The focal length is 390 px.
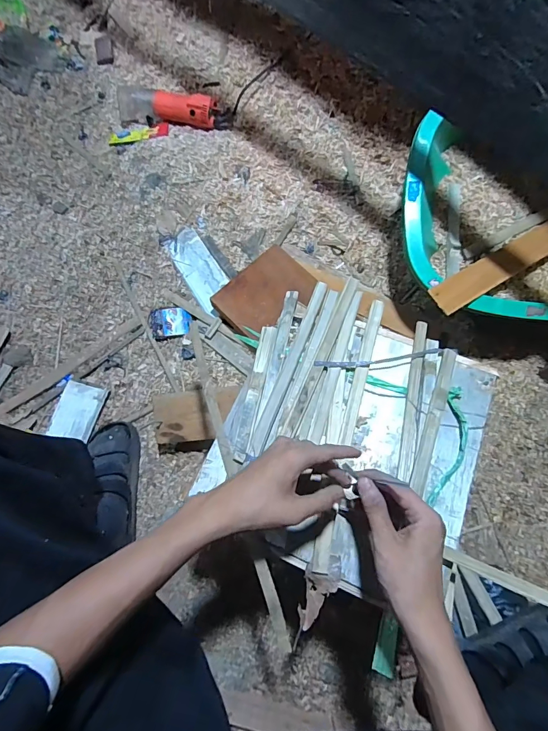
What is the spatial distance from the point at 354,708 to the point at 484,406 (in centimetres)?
56.4

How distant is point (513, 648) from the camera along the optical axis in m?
0.60

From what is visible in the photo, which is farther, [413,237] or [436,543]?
[413,237]

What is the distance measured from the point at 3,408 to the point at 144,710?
662mm

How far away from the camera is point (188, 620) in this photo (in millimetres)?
686

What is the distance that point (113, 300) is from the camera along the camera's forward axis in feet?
2.98

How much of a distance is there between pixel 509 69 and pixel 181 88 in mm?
943

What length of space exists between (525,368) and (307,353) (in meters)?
0.56

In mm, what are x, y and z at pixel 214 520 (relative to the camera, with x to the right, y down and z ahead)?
(-53, 138, 343)

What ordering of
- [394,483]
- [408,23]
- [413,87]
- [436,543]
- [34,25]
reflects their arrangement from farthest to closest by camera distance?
[34,25], [413,87], [408,23], [394,483], [436,543]

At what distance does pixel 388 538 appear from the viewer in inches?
13.78

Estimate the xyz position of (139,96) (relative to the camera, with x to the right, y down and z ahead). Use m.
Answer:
(-0.370, -0.739, 1.060)

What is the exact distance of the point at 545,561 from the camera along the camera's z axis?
735 mm

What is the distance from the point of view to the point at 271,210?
97.6cm

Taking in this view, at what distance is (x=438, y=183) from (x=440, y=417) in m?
0.50

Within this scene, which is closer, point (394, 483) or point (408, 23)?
point (394, 483)

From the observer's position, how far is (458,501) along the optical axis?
46.1 cm

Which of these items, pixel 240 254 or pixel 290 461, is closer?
pixel 290 461

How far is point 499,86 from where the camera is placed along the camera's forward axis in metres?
0.50

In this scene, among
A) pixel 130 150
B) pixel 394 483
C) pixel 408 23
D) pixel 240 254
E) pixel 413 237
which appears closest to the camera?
pixel 394 483

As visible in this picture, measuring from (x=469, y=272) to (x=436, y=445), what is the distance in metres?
0.37

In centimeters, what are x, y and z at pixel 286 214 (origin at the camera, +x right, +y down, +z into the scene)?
(3.1, -37.6, 96.2)

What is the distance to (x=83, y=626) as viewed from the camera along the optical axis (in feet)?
0.94
